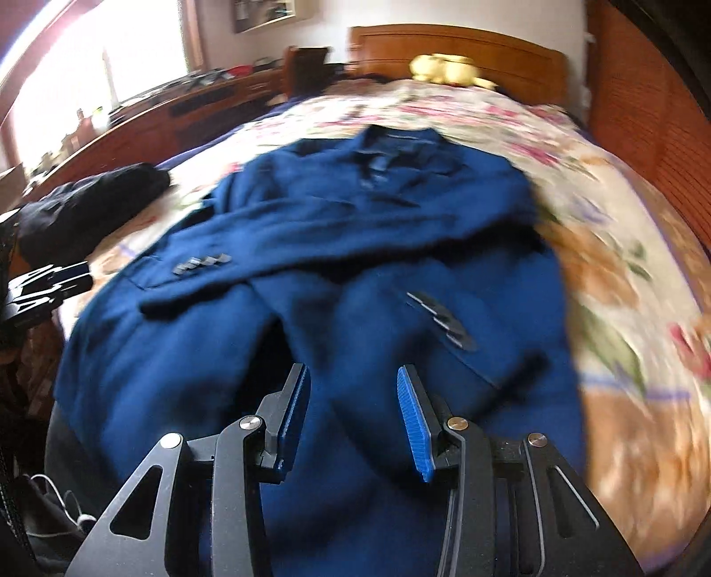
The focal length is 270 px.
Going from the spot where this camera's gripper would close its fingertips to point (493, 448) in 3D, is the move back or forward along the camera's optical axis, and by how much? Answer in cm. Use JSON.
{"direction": "back", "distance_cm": 6.3}

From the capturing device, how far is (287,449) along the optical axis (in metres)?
0.07

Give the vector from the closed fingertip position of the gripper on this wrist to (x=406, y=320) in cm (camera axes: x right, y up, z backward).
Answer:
(2.9, 2.6, -3.0)

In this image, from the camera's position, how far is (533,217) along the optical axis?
0.24 meters

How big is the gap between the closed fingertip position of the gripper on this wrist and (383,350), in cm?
2.3

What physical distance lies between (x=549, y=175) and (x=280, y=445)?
60.4 centimetres

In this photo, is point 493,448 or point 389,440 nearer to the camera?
point 493,448

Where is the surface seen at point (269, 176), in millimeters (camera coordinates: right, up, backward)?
(-113, 167, -324)

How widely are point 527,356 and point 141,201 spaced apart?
0.62 m

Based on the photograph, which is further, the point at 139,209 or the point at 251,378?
the point at 139,209

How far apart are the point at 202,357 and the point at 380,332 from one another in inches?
4.09

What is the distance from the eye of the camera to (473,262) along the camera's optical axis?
0.21 meters

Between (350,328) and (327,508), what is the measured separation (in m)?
0.10

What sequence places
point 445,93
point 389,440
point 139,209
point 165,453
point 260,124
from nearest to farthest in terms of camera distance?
point 165,453, point 389,440, point 139,209, point 260,124, point 445,93

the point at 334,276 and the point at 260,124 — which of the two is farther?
the point at 260,124

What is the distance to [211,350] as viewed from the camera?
0.470ft

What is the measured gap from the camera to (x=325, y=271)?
189mm

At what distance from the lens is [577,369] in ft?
0.50

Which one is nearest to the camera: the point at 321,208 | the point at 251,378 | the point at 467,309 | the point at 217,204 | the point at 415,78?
the point at 251,378

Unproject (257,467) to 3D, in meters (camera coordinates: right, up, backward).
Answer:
(-0.027, -0.045, -0.063)

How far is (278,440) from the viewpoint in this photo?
70 mm

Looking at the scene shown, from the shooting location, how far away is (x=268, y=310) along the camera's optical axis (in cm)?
16.2

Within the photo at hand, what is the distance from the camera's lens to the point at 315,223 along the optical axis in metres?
0.22

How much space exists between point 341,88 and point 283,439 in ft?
5.38

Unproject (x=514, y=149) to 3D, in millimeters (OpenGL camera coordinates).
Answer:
(374, 360, -493)

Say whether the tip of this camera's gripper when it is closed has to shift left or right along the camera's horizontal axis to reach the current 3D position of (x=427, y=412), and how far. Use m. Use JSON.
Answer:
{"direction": "right", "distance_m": 0.021}

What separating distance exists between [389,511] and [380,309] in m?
0.11
